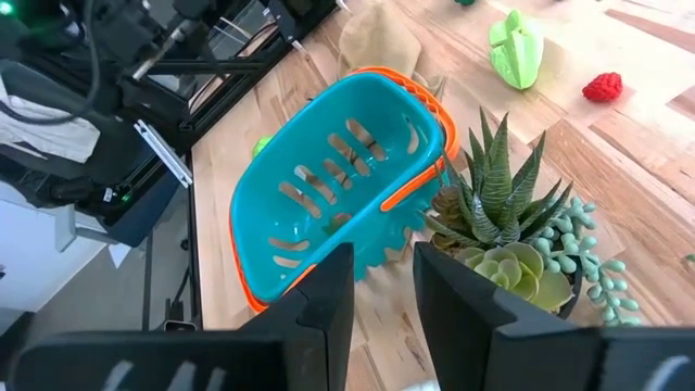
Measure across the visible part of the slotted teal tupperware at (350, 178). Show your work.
True size ≈ 22.1 cm
Edges: (244, 285), (423, 106)
Size in the image = √((423 - 244)² + (285 - 106)²) = 253 px
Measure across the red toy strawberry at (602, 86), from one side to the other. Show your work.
True size ≈ 2.2 cm
Edges: (602, 74), (602, 101)
Size in the image = 101 - 74 = 27 px
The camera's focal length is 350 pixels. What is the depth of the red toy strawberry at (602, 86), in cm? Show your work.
Depth = focal length · true size / size in the image = 350 · 2.2 / 27 = 28.5 cm
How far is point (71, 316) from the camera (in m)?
2.770
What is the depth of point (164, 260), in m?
2.312
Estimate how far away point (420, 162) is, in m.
0.256
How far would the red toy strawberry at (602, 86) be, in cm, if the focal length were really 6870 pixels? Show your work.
Depth = focal length · true size / size in the image = 6870 · 2.2 / 27 = 559.8 cm
